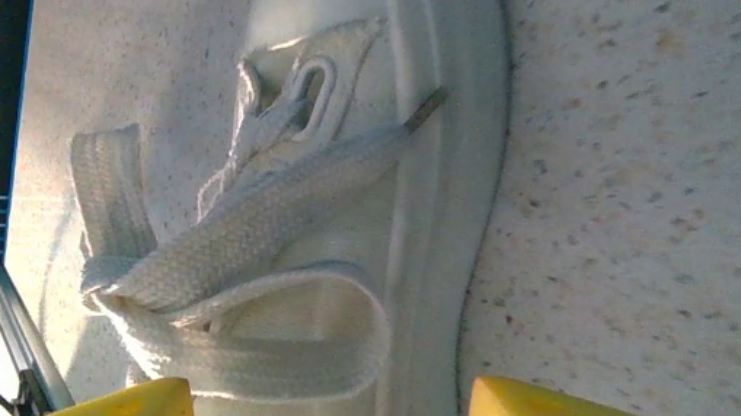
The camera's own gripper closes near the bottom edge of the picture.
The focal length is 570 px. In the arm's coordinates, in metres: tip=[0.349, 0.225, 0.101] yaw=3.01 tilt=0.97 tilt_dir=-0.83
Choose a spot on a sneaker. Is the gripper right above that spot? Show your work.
Sneaker: at (436, 131)
Spot straight below the gripper: (580, 343)
Gap right in the picture ≈ -0.019 m
Gap up in the picture ≈ 0.056 m
Picture right, in the arm's axes = (cos(yaw), sin(yaw)) = (cos(3.01), sin(3.01)) = (-0.991, 0.131)
Picture up, in the arm's axes = (-sin(yaw), cos(yaw)) = (-0.131, -0.991)
Move = gap right × picture right + gap up × picture up = -0.019 × (-0.991, 0.131) + 0.056 × (-0.131, -0.991) = (0.011, -0.058) m
Goal = tip + move = (0.349, 0.225) + (0.011, -0.058) = (0.360, 0.167) m
Length of the move = √(0.011² + (-0.058)²) = 0.059 m
Lined up (within 0.02 m)? 0.059 ≥ 0.02, so no
